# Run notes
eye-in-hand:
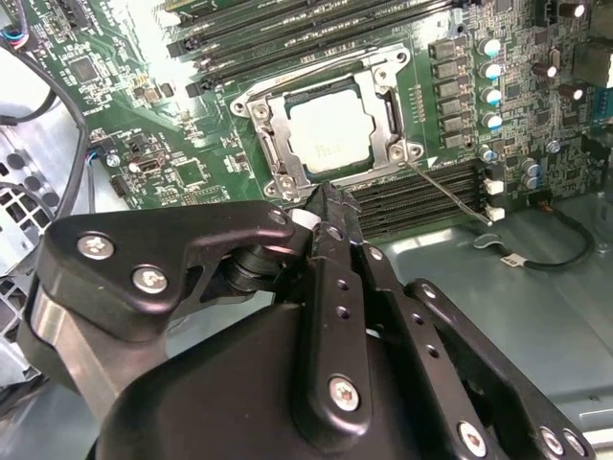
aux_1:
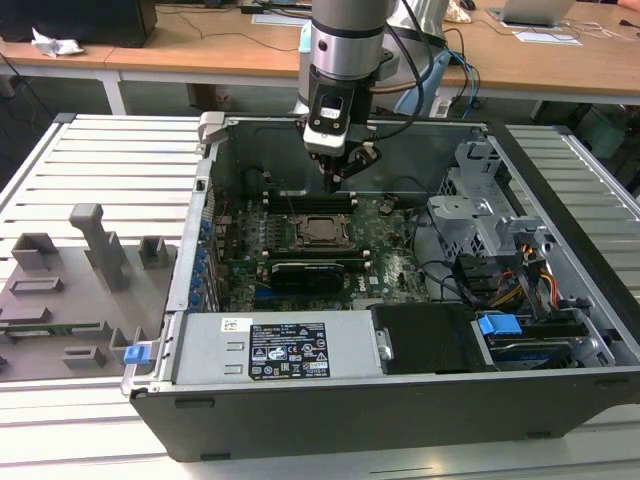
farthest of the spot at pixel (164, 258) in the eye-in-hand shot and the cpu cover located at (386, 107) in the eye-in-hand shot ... the cpu cover located at (386, 107) in the eye-in-hand shot
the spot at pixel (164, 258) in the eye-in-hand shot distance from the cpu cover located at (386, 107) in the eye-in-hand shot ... 172mm
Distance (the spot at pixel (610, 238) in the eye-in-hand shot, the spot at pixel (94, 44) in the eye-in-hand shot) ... 299mm
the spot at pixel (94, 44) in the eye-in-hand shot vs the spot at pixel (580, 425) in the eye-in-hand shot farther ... the spot at pixel (94, 44) in the eye-in-hand shot
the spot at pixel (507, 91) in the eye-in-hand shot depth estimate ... 213mm
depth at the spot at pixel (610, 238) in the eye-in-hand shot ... 207mm
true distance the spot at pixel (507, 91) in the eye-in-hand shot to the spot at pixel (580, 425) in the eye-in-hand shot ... 168mm
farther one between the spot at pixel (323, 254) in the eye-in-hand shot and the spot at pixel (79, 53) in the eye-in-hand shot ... the spot at pixel (79, 53) in the eye-in-hand shot
